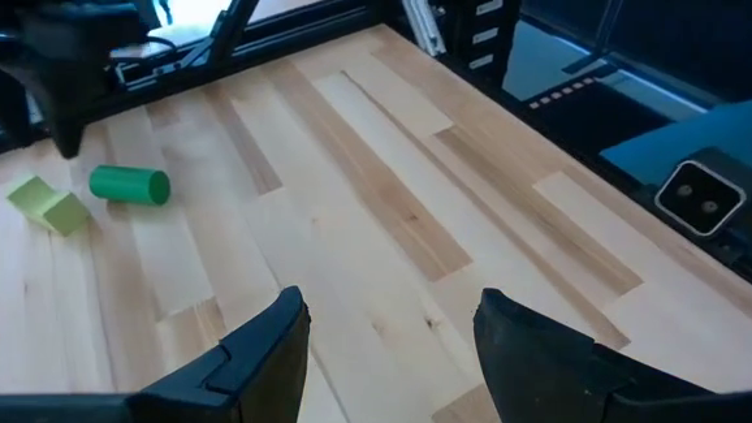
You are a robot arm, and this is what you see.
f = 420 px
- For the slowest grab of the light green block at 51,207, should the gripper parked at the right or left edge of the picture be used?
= right
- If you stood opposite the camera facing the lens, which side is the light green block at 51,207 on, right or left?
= right
